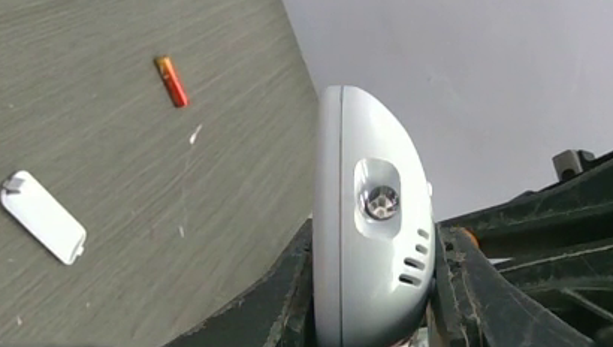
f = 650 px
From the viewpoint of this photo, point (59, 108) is 434 mm away.
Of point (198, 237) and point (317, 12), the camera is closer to point (198, 237).
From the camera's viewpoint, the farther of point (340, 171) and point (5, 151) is point (5, 151).
